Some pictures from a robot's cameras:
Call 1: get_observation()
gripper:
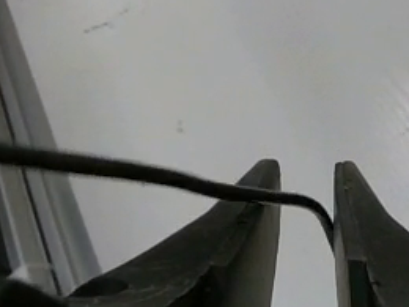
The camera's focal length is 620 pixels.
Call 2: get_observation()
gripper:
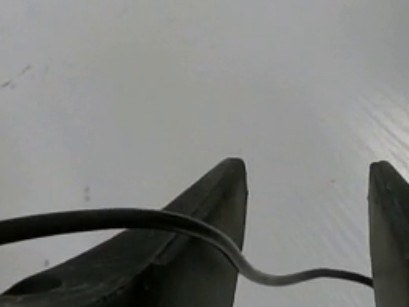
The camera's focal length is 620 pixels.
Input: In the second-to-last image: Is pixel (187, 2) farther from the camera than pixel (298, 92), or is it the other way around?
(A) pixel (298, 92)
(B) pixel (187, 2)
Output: (B) pixel (187, 2)
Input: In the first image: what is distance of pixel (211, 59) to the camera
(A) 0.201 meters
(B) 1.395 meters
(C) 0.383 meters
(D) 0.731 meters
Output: (C) 0.383 meters
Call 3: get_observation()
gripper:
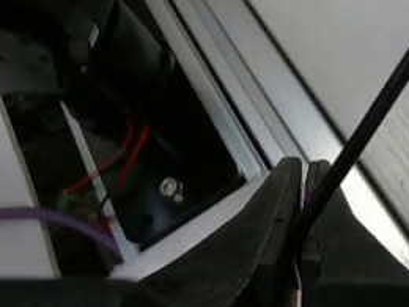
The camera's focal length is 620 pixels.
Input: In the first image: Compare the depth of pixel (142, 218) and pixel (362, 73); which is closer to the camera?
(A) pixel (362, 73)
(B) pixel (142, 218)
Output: (A) pixel (362, 73)
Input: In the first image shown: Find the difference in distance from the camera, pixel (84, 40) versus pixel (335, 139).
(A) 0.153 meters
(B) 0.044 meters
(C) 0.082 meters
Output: (A) 0.153 meters
